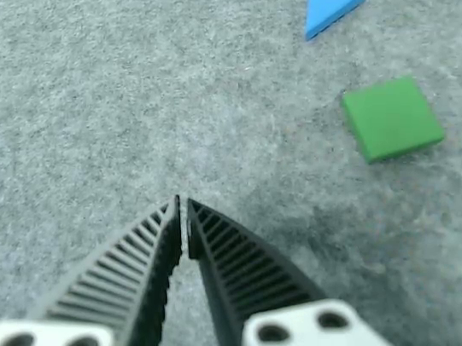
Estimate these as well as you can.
Q: To pick up the green square, how wide is it across?
A: approx. 3.7 centimeters
Q: distance camera the light blue triangle
A: approx. 22.8 centimeters
Q: Along the viewing direction, how far away is the green square?
A: approx. 18.2 centimeters
